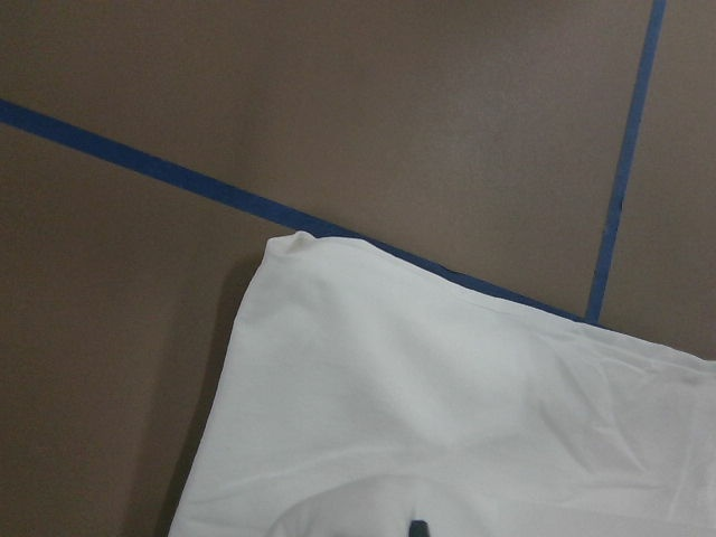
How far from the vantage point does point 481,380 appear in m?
0.275

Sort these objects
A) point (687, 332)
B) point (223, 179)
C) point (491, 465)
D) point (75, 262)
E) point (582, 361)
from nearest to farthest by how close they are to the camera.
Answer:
point (75, 262)
point (223, 179)
point (491, 465)
point (582, 361)
point (687, 332)

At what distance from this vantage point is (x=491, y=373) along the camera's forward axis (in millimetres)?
278

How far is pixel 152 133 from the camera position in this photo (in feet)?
0.806

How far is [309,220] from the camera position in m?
0.263

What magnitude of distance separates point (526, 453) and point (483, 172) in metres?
0.156

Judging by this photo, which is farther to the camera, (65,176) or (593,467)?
(593,467)

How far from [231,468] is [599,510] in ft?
0.684

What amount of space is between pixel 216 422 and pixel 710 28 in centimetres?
39.9

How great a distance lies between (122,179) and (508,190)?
202 mm

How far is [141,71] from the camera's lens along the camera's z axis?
246 millimetres

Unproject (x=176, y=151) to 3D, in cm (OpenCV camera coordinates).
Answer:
(-8.7, -5.7, 24.8)

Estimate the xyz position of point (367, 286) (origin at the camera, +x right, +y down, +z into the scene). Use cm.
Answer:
(0.4, 0.8, 25.7)

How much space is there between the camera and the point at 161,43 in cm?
24.9

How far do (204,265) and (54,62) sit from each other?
0.114m

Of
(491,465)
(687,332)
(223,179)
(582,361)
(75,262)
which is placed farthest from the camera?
(687,332)

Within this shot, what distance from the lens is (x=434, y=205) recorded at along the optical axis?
283mm

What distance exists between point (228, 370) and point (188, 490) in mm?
56

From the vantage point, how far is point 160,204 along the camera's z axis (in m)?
0.244

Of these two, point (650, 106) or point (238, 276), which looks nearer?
point (238, 276)

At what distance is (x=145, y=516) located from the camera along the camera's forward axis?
0.763ft

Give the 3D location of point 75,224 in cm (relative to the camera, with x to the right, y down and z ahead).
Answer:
(-12.7, -2.1, 23.4)

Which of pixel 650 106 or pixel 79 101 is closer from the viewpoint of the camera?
pixel 79 101
